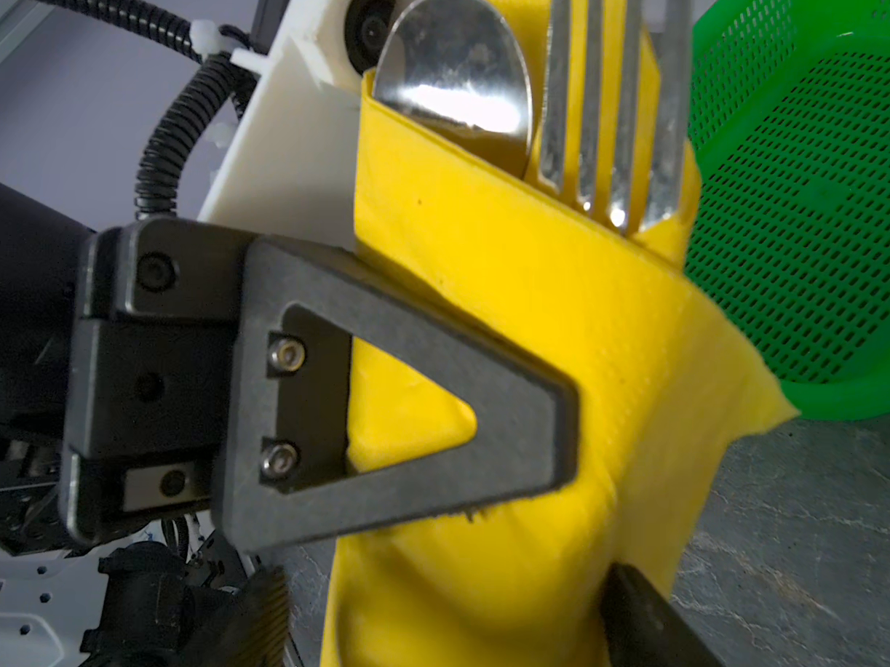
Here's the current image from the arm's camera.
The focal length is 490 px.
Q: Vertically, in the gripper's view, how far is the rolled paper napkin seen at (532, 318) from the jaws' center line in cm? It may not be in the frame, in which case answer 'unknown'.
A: up: 5.1 centimetres
